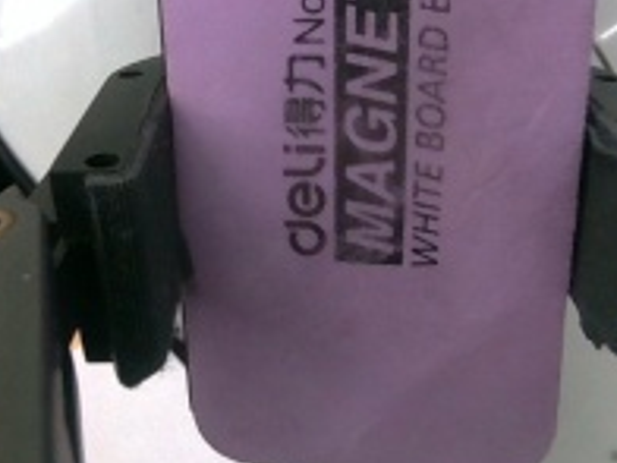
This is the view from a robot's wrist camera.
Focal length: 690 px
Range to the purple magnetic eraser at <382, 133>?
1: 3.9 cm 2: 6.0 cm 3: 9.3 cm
3
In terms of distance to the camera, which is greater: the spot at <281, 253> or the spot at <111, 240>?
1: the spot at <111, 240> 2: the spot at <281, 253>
2
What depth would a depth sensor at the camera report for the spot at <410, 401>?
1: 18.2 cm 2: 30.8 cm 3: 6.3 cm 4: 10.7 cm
4
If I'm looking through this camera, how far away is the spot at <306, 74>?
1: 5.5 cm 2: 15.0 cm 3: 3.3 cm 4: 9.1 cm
4
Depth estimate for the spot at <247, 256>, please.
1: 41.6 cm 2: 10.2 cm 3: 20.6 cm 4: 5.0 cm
2
